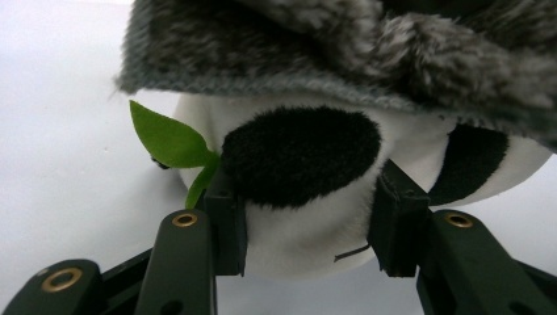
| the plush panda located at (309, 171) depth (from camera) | 3.6 inches |
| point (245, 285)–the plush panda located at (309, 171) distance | 3.6 inches |
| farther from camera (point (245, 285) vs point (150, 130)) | point (245, 285) |
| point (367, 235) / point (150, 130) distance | 3.1 inches |
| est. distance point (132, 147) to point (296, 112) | 5.2 inches |
